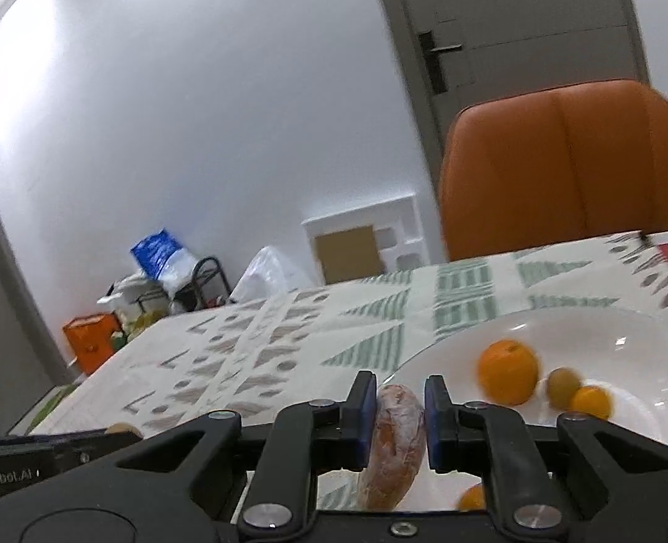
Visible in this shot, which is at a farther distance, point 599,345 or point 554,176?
point 554,176

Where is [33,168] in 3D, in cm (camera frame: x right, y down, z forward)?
(-178.2, -58.0, 222.4)

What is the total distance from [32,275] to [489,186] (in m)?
2.767

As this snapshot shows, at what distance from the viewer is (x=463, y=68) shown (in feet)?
4.823

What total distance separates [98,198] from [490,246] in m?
2.123

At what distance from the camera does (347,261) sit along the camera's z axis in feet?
5.982

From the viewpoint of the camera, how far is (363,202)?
5.820 feet

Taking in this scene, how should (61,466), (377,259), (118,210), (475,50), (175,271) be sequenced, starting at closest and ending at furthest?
(61,466)
(475,50)
(377,259)
(175,271)
(118,210)

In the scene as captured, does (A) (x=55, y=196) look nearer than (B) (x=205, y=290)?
No

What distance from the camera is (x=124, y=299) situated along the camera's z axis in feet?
6.789

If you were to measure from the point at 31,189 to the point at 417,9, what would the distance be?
2.307 m

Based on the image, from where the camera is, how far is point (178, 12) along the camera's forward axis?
65.49 inches

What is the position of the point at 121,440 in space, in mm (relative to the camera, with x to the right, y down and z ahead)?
(-100, 76, 187)

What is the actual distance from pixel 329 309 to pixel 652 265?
1.094ft

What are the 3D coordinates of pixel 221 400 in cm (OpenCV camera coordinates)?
(-10.2, 11.3, 39.0)

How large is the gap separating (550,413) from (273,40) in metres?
1.724

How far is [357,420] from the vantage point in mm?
99

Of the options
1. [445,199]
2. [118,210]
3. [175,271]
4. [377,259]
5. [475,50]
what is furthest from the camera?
[118,210]

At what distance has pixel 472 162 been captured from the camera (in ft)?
2.196

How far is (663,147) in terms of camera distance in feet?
1.890

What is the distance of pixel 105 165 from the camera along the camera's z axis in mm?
2066

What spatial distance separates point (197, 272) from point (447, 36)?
4.495 feet

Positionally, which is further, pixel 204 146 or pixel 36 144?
pixel 36 144
